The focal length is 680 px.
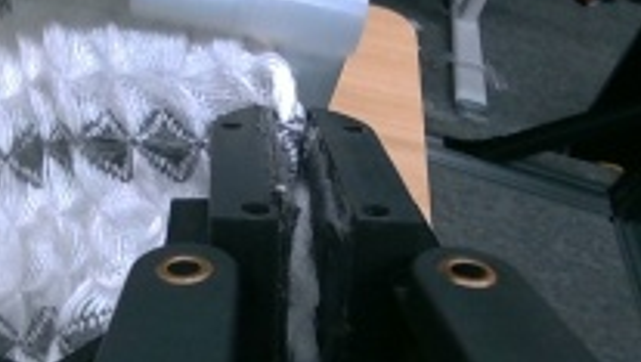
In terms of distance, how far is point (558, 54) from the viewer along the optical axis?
175.2 cm

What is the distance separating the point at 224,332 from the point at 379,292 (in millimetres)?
24

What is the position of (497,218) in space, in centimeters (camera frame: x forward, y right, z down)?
(129.3, 31.8, 6.6)

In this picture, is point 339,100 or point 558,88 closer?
point 339,100

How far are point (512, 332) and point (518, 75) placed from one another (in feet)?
5.432

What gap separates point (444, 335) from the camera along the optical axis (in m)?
0.067

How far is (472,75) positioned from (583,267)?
1.609 feet

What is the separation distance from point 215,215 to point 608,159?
1406 mm

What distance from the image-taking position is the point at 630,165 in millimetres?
1378

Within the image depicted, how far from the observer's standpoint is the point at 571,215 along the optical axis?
53.14 inches

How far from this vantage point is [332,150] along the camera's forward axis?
9.6 cm

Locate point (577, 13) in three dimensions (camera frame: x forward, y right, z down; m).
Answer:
(1.920, 0.695, -0.461)

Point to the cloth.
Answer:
[38,174]

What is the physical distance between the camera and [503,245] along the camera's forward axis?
1250 mm

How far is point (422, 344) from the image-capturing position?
72 millimetres

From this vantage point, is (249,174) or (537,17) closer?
(249,174)

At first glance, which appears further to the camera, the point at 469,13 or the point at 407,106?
the point at 469,13

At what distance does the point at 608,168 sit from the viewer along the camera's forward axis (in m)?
1.442
